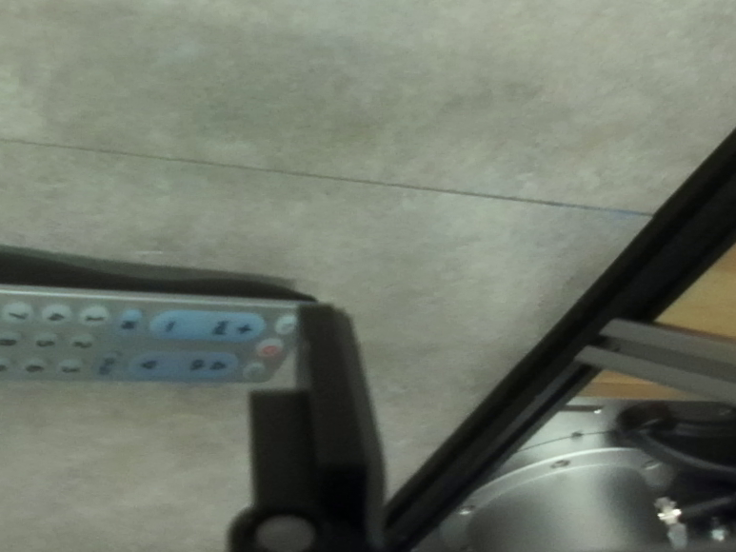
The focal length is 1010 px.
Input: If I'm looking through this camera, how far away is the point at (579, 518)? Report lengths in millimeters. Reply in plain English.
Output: Measured from the camera, the point at (579, 518) is 508mm away.
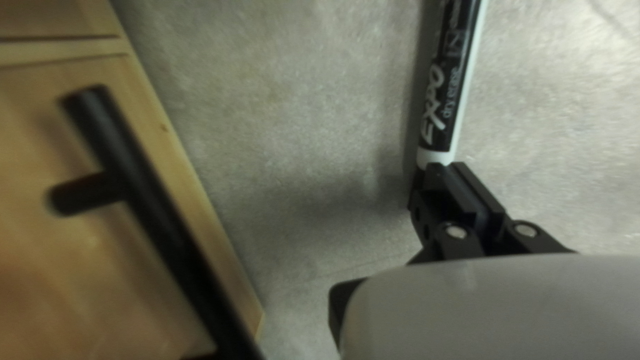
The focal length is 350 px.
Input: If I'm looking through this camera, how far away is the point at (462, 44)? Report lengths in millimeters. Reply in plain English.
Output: Measured from the camera, the point at (462, 44) is 141mm away.
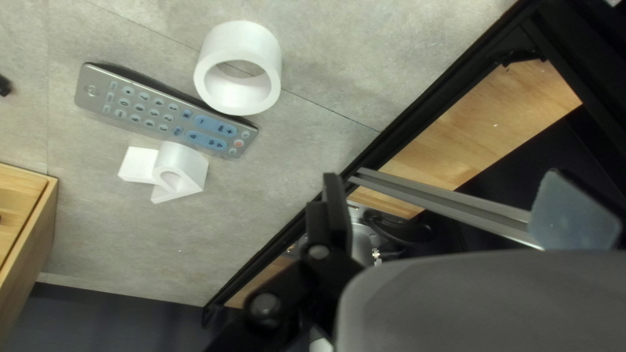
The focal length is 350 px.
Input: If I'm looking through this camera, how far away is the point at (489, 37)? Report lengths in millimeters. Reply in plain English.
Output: Measured from the camera, the point at (489, 37) is 280mm away.
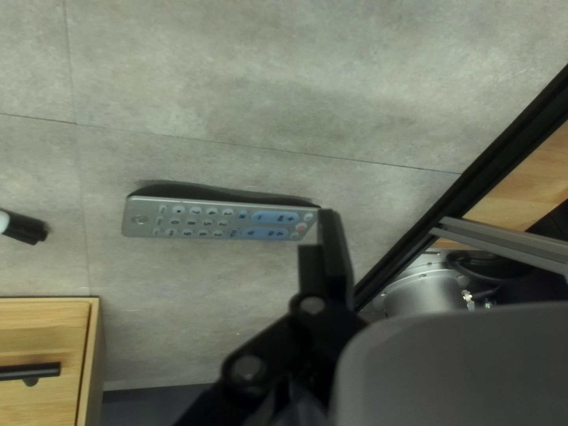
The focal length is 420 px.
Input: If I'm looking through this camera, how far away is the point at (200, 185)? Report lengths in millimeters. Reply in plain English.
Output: Measured from the camera, the point at (200, 185) is 329mm away.
